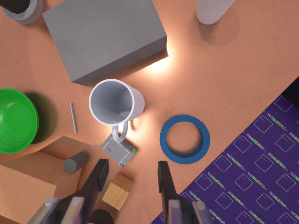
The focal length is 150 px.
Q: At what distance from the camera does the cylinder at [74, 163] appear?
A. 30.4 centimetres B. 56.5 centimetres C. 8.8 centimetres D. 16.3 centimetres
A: A.
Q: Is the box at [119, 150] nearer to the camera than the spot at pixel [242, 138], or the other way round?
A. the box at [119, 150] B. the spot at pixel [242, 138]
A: A.
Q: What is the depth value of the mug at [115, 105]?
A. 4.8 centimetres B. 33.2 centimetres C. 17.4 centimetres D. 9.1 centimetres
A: B.
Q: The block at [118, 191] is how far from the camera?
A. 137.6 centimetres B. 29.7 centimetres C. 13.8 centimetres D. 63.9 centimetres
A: B.
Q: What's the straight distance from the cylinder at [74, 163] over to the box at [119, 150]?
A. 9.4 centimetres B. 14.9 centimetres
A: A.
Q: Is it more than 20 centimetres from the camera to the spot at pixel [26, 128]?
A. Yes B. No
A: A.
